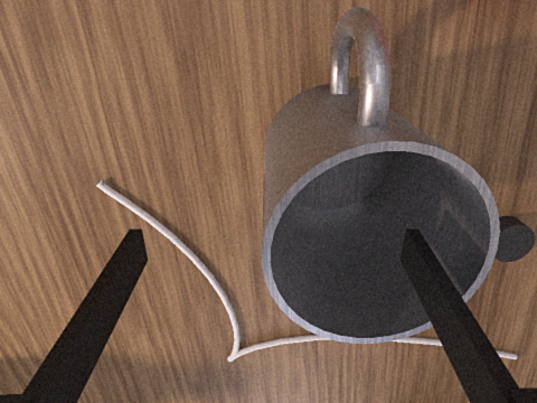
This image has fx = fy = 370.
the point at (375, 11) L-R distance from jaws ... right: 0.054 metres
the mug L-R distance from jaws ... right: 0.056 metres
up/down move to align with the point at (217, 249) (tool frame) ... down: 0.062 metres
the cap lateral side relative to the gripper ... right
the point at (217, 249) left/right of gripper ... left
